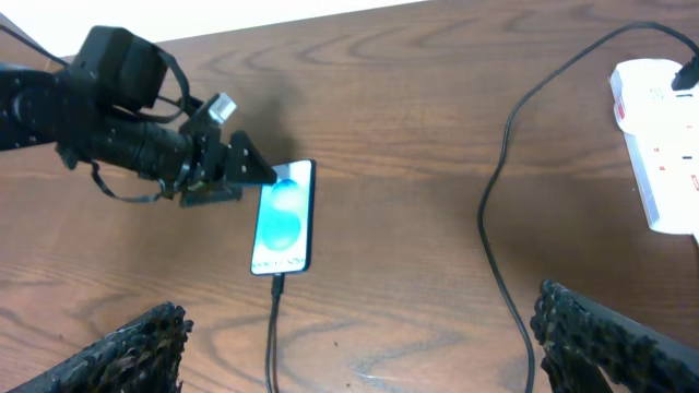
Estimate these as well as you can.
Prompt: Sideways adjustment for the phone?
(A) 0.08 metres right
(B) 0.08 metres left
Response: B

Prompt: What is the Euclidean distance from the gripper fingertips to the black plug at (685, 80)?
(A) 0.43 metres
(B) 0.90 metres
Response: A

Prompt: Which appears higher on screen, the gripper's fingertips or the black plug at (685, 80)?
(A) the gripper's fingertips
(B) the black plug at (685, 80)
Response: B

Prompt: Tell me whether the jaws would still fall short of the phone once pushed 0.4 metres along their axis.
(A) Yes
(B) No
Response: B

